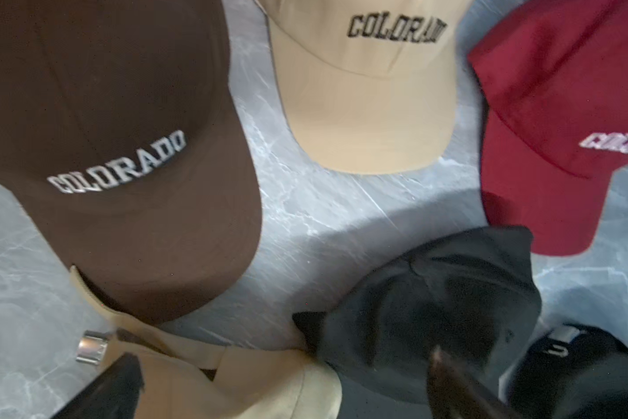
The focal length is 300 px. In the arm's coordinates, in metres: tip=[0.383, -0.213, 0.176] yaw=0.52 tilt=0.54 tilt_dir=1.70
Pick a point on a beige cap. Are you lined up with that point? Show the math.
Beige cap: at (364, 5)
Where the gripper would land: (244, 270)
Gap right in the image ≈ 0.076 m
Gap up in the image ≈ 0.179 m
Image right, in the arm's axes = (cos(yaw), sin(yaw)) = (cos(0.52), sin(0.52)) = (0.868, 0.497)
Image up, in the arm's axes = (-sin(yaw), cos(yaw)) = (-0.497, 0.868)
Move = gap right × image right + gap up × image up = 0.076 × (0.868, 0.497) + 0.179 × (-0.497, 0.868) = (-0.023, 0.193) m
Goal = tip + move = (0.383, -0.213) + (-0.023, 0.193) = (0.360, -0.020) m
Length of the move = √((-0.023)² + 0.193²) = 0.194 m
Lined up (within 0.02 m)? 0.194 ≥ 0.02, so no
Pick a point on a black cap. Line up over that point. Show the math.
Black cap: at (453, 297)
Where the gripper would land: (244, 270)
Gap right in the image ≈ 0.152 m
Gap up in the image ≈ -0.013 m
Image right, in the arm's axes = (cos(yaw), sin(yaw)) = (cos(0.52), sin(0.52)) = (0.868, 0.497)
Image up, in the arm's axes = (-sin(yaw), cos(yaw)) = (-0.497, 0.868)
Move = gap right × image right + gap up × image up = 0.152 × (0.868, 0.497) + (-0.013) × (-0.497, 0.868) = (0.138, 0.064) m
Goal = tip + move = (0.383, -0.213) + (0.138, 0.064) = (0.521, -0.149) m
Length of the move = √(0.138² + 0.064²) = 0.152 m
Already lined up (within 0.02 m)? 0.152 ≥ 0.02, so no
